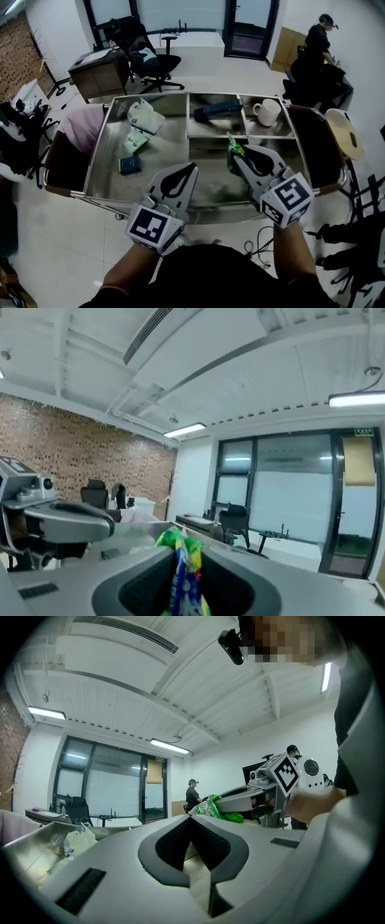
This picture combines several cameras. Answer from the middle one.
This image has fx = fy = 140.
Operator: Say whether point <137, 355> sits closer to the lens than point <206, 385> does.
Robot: yes
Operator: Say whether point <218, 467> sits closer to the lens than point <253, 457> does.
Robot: no
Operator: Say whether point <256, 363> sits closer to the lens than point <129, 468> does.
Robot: yes
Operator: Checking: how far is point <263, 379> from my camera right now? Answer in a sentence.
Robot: The image puts point <263, 379> at a depth of 1.8 m.
